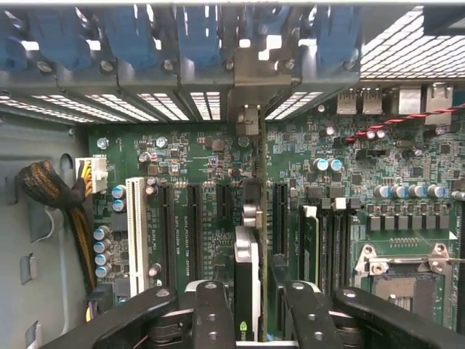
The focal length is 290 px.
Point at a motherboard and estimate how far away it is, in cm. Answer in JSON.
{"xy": [362, 212], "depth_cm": 21.2}
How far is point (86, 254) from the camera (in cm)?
19.9
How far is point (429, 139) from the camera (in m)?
0.210
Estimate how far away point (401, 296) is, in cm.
21.6
